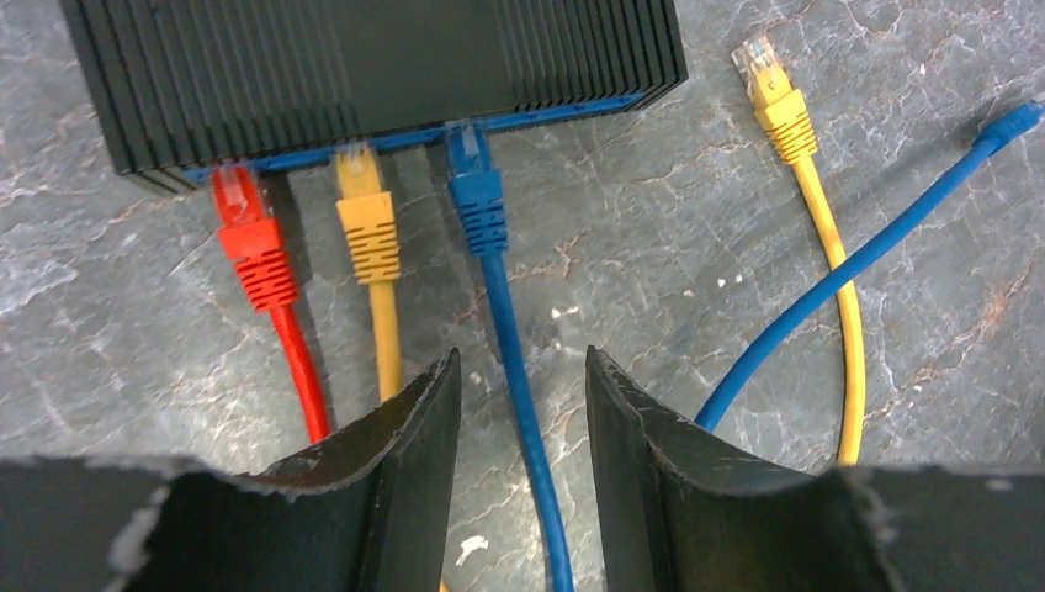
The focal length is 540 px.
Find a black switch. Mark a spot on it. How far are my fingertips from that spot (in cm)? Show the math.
Where the fingertips would meet: pixel (524, 364), depth ≈ 14.9 cm
Black switch: pixel (370, 62), depth ≈ 12.4 cm
Forward = object depth - fingertip depth = 12.4 - 14.9 = -2.5 cm
Right of the fingertips ≈ -3.6 cm
Down from the fingertips ≈ -7.3 cm
Total distance = sqrt(forward^2 + right^2 + down^2) = sqrt((-2.5)^2 + (-3.6)^2 + (-7.3)^2) = 8.5 cm
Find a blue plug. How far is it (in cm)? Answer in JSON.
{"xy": [475, 199], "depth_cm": 14.1}
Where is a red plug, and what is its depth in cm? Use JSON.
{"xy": [253, 246], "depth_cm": 12.7}
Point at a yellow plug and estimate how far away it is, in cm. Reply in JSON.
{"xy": [367, 230], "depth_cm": 13.3}
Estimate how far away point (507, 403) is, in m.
0.16
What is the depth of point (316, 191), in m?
0.15
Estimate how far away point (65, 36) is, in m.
0.13
